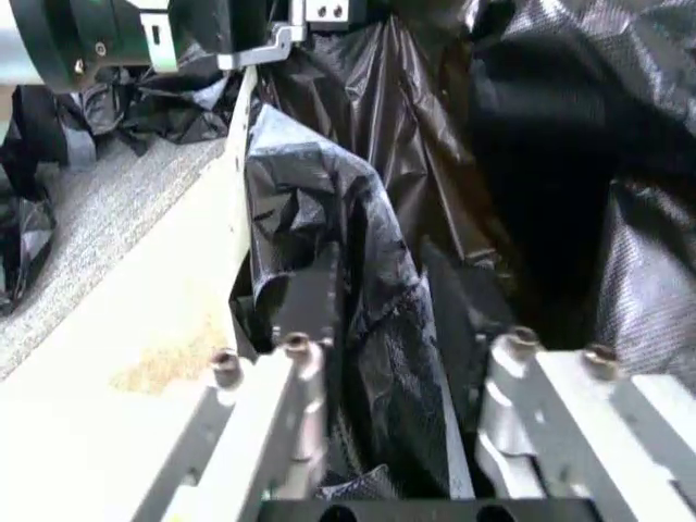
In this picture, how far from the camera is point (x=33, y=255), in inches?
It's roughly 29.8 in from the lens.
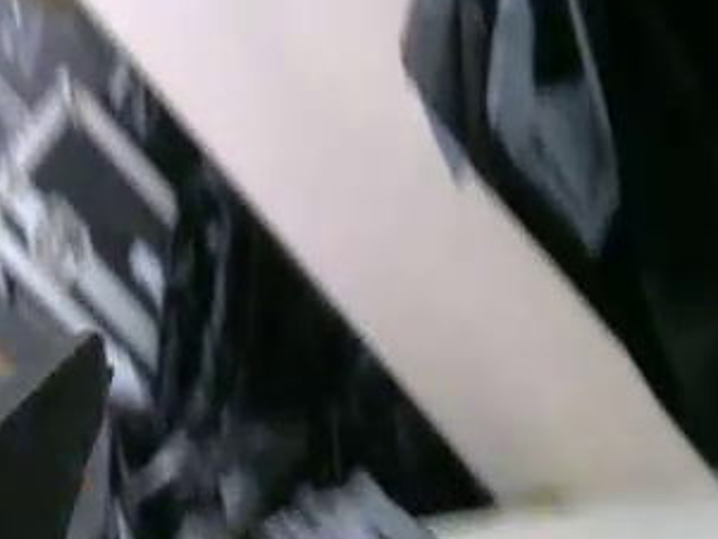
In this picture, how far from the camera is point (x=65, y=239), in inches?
It's roughly 54.2 in from the lens.
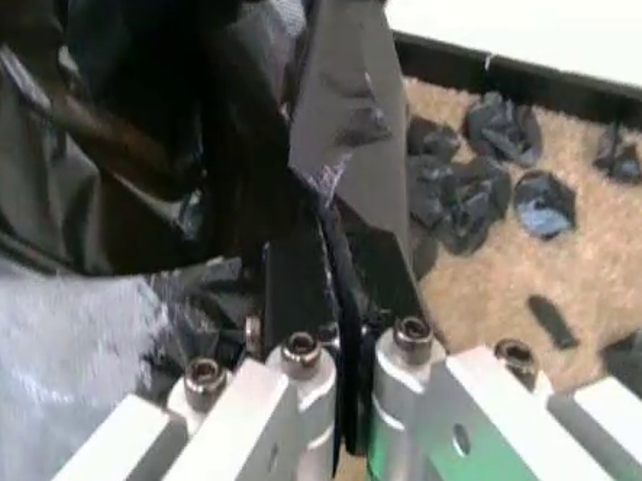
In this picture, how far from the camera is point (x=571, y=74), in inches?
It's roughly 23.2 in from the lens.
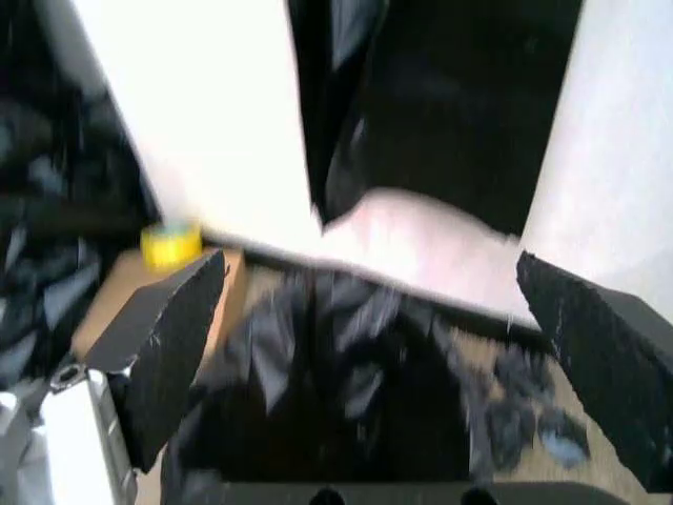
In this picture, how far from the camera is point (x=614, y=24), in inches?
It's roughly 13.0 in from the lens.
